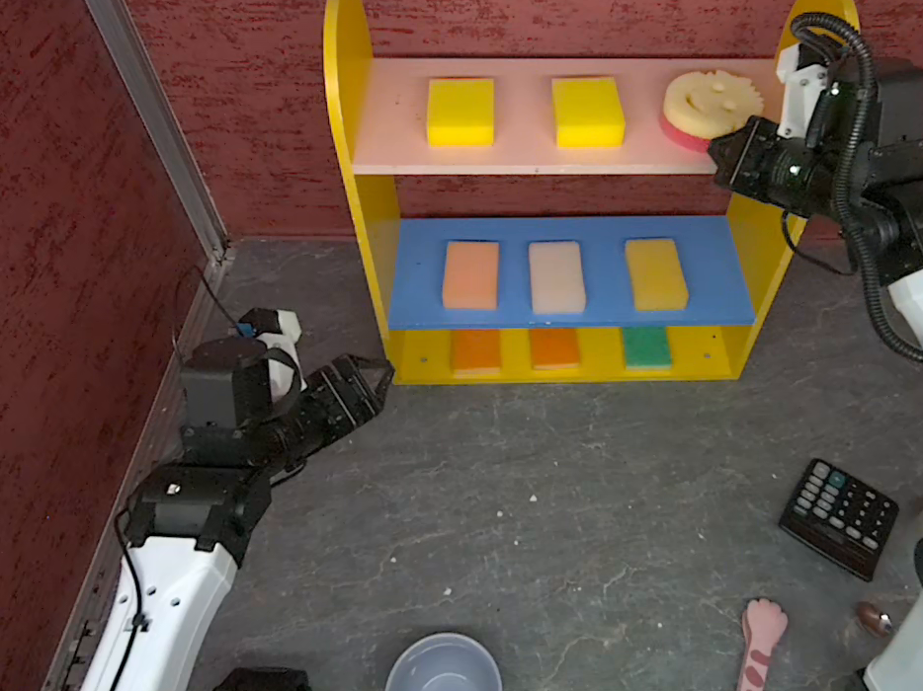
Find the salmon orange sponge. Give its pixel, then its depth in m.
(472, 269), 0.972 m
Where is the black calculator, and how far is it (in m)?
(843, 519), 0.898 m
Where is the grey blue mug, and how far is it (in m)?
(446, 690), 0.787 m
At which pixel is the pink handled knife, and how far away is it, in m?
(765, 625), 0.815 m
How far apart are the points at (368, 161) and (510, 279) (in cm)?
30.2
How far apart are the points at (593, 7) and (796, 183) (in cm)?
46.8
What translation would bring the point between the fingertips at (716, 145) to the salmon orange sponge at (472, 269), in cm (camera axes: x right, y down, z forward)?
-26.6, 11.2, 24.8
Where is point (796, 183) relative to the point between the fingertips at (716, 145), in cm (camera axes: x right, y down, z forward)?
3.1, 6.1, -12.9
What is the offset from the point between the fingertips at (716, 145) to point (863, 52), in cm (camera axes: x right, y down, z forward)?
3.5, -0.8, -24.0
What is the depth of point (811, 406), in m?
1.04
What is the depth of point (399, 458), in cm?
97.9
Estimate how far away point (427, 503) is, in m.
0.94
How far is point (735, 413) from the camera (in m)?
1.03
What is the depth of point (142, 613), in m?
0.46
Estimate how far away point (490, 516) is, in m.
0.93
